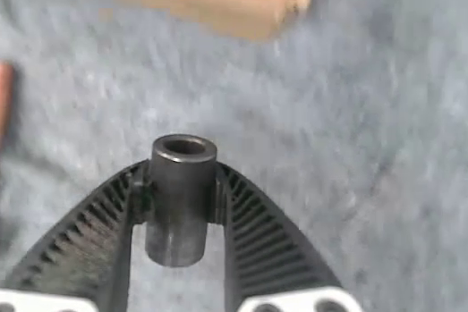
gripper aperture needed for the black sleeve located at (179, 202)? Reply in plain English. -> The width of the black sleeve located at (179, 202) is 1.9 cm.
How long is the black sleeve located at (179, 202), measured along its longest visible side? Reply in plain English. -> Physically, the black sleeve located at (179, 202) is about 3.9 cm in length.
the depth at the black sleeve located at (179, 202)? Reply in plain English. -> The camera's distance to the black sleeve located at (179, 202) comes out to 11.4 cm.
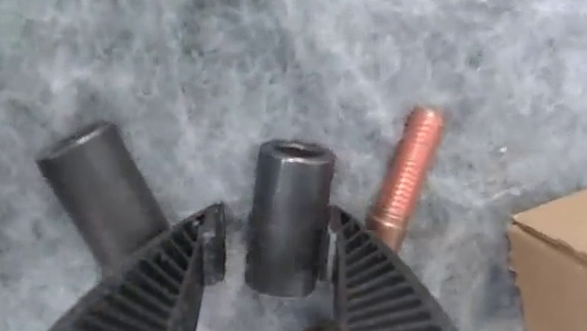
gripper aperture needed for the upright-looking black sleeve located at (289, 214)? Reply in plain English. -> The width of the upright-looking black sleeve located at (289, 214) is 2.0 cm.
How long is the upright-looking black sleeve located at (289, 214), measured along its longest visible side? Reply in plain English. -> Physically, the upright-looking black sleeve located at (289, 214) is about 3.9 cm in length.
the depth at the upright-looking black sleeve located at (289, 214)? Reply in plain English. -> The camera's distance to the upright-looking black sleeve located at (289, 214) comes out to 12.1 cm.
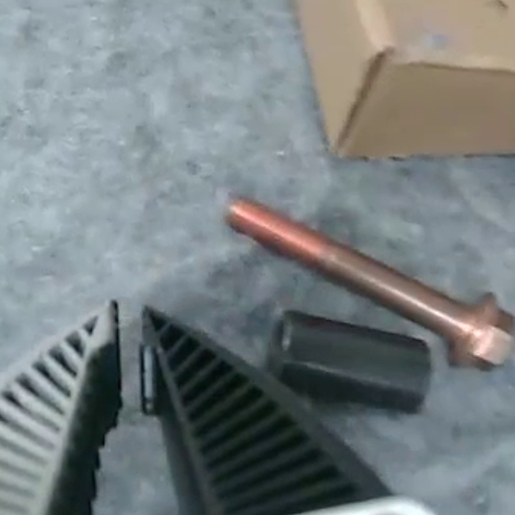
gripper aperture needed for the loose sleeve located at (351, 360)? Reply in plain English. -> The width of the loose sleeve located at (351, 360) is 1.7 cm.
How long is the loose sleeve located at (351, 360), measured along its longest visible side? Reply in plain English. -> Physically, the loose sleeve located at (351, 360) is about 3.4 cm in length.
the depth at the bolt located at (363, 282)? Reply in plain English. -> The camera's distance to the bolt located at (363, 282) comes out to 16.2 cm.
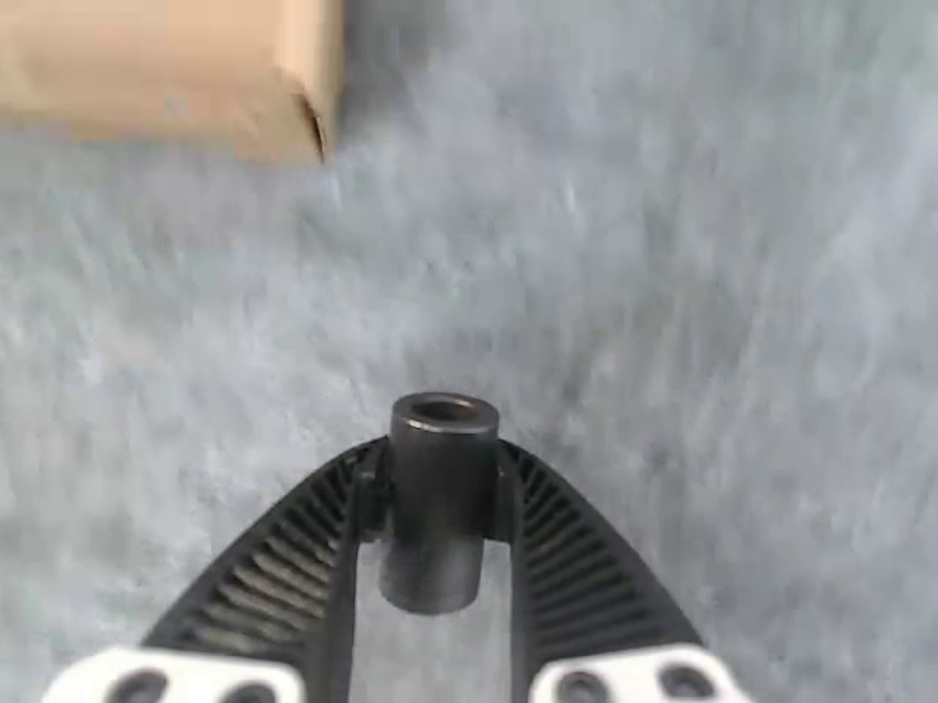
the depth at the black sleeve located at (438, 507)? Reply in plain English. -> The camera's distance to the black sleeve located at (438, 507) comes out to 11.2 cm.
